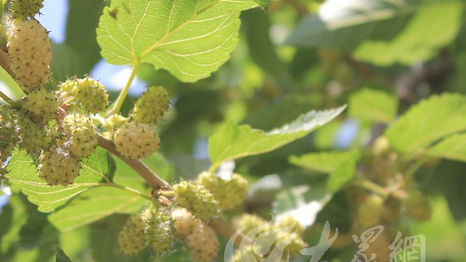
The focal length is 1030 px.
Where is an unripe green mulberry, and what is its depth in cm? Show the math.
Position in the image: (29, 54)
Edges: (26, 19), (33, 90)
Size in pixels = √((33 - 26)² + (90 - 19)²) = 71 px
Actual size ≈ 2.0 cm
Depth = focal length × actual size / size in pixels = 1030 × 2.0 / 71 = 29.0 cm
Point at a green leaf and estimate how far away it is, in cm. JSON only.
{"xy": [183, 15], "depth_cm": 31.9}
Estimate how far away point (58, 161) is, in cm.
29.6
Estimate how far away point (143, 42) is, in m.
0.33
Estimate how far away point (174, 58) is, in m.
0.34
